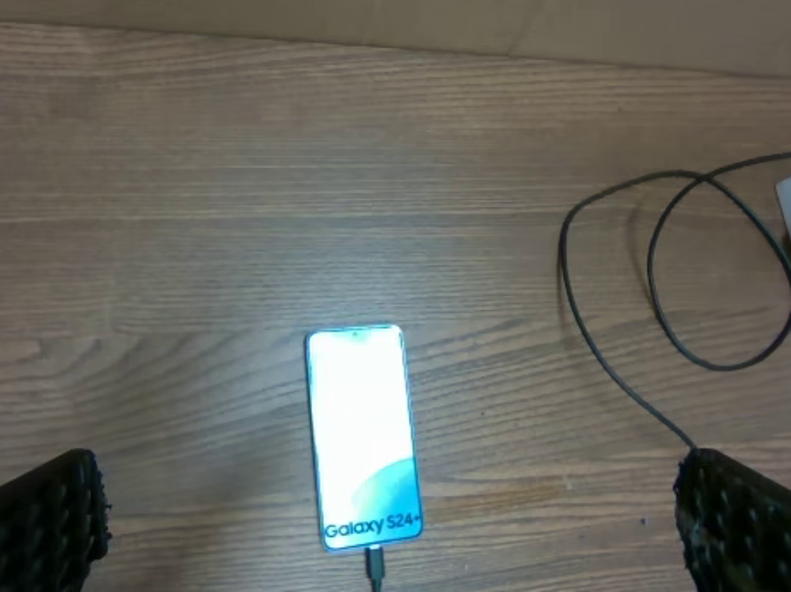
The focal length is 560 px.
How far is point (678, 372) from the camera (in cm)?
49.7
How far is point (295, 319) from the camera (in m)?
0.43
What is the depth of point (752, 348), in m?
0.52
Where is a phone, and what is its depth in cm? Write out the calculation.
Position in the image: (358, 384)
Edge pixels: (351, 328), (374, 545)
Size in the image = √((374 - 351)² + (545 - 328)²) = 218 px
True size ≈ 15.7 cm
Distance from the camera = focal length · true size / size in the image = 560 · 15.7 / 218 = 40.3 cm
